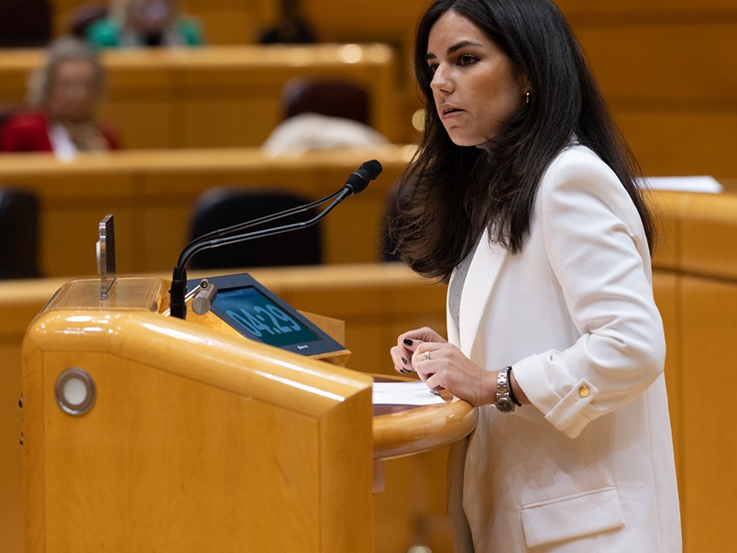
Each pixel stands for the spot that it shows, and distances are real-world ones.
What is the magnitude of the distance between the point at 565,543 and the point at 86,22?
10222mm

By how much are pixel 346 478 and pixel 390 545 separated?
425 centimetres

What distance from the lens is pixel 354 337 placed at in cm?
688

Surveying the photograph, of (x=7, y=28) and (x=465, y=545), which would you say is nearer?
(x=465, y=545)

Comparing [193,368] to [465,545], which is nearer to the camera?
[193,368]

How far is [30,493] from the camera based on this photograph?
286 cm

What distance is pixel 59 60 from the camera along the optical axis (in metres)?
10.00

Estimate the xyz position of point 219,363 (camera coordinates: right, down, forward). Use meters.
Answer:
(-0.14, 0.08, 2.69)

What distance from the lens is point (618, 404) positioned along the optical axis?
9.70ft

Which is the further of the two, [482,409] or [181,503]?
[482,409]

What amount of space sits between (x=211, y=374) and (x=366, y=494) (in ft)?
0.63

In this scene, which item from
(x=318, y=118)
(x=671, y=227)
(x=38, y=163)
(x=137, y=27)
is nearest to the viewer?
(x=671, y=227)

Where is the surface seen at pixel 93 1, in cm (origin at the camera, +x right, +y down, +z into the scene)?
(-138, -137, 1399)

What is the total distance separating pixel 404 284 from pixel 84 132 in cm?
345

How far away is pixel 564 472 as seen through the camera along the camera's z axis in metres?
3.10

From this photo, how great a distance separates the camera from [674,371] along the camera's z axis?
17.6 feet

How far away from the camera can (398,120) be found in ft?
49.9

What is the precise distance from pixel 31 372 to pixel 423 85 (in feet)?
2.38

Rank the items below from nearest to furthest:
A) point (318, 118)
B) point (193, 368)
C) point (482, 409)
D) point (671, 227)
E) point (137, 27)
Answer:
point (193, 368) → point (482, 409) → point (671, 227) → point (318, 118) → point (137, 27)

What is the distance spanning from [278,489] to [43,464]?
1.01 ft

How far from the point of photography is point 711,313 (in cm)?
514

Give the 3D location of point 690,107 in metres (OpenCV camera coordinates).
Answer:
(1.32, -0.69, 11.48)

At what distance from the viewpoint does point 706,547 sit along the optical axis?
17.4 ft
